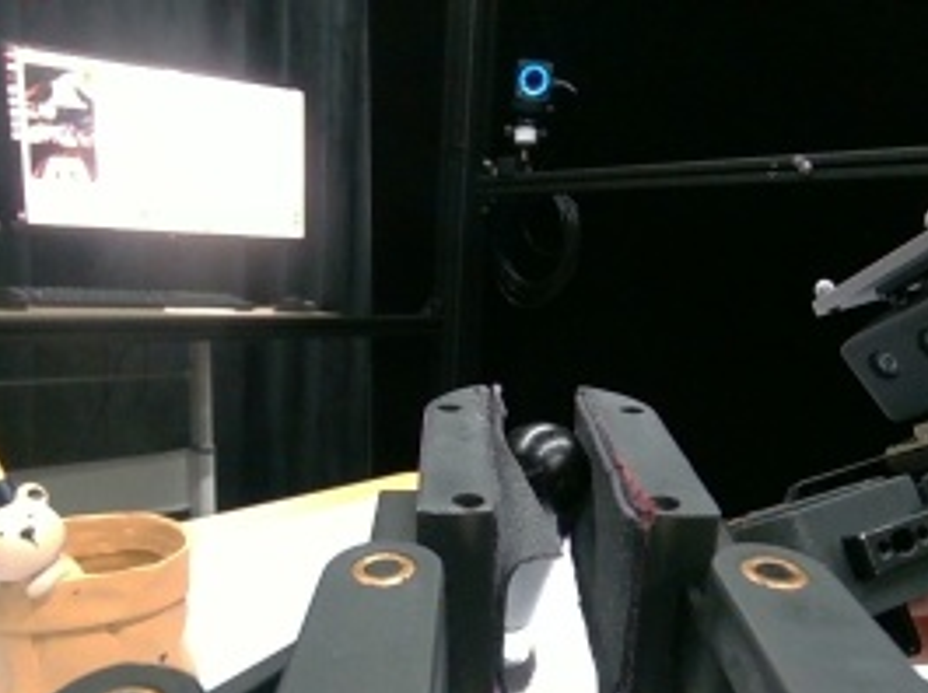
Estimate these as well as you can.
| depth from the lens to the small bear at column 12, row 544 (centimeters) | 24.2 |
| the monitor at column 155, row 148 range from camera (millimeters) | 1714 |
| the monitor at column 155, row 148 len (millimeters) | 635 |
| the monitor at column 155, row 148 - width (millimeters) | 352 |
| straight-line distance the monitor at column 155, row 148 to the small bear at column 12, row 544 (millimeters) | 1702 |
